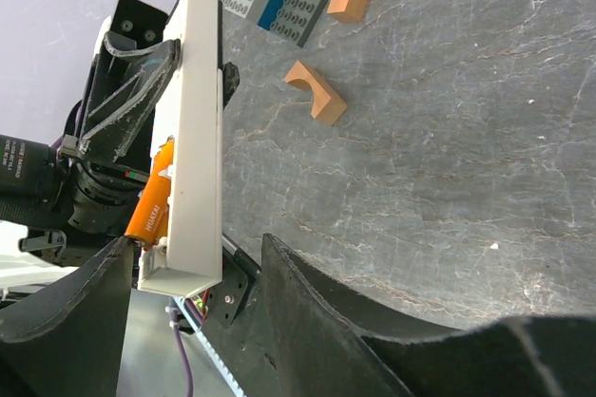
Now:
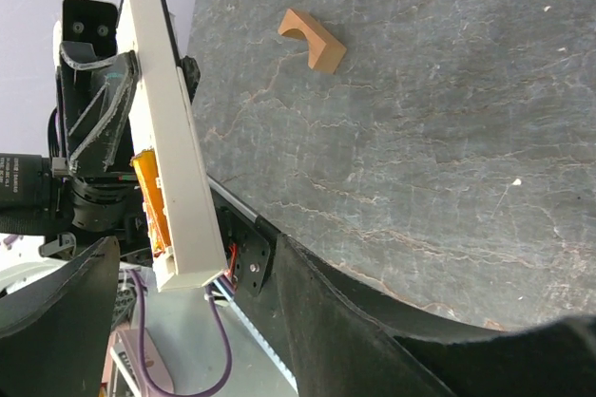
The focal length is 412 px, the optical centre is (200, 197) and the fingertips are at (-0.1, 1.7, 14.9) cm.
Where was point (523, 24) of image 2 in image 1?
[509, 110]
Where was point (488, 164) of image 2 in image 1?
[470, 227]
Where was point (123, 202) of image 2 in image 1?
[122, 207]
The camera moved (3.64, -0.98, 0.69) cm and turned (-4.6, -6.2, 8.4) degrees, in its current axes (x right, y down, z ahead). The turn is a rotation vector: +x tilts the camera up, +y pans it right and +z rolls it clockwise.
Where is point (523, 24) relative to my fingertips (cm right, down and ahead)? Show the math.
In image 1: (509, 110)
Lens distortion: small
Corrected for the turn = (509, 110) rotated by (4.6, 6.2, -8.4) degrees = (574, 11)
Parallax in x = 574 - 523 = 51 px
Pixels from centre = 574 - 200 = 374 px
Depth = (focal length * move right - pixels from centre * move ahead) / parallax = (412 * 3.64 - 374 * 0.69) / 51 = (1499.68 - 258.06) / 51 = 1241.62 / 51 = 24.3 cm
Right of the camera: about 19.3 cm
Down from the camera: about -10.3 cm
From the fingertips = (right, down, depth) - fingertips = (19.3, -10.3, 24.3) - (-0.1, 1.7, 14.9) = (19.4, -12.0, 9.4) cm
Would closing now pinch that exact spot? no
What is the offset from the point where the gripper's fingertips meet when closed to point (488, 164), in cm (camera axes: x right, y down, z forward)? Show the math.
In image 1: (470, 227)
Lens distortion: small
Corrected for the turn = (470, 227) rotated by (4.6, 6.2, -8.4) degrees = (538, 149)
Parallax in x = 538 - 488 = 50 px
Pixels from centre = 538 - 200 = 338 px
Depth = (focal length * move right - pixels from centre * move ahead) / parallax = (412 * 3.64 - 338 * 0.69) / 50 = (1499.68 - 233.22) / 50 = 1266.46 / 50 = 25.3 cm
Right of the camera: about 17.9 cm
Down from the camera: about -2.0 cm
From the fingertips = (right, down, depth) - fingertips = (17.9, -2.0, 25.3) - (-0.1, 1.7, 14.9) = (18.0, -3.7, 10.4) cm
Would closing now pinch that exact spot? no
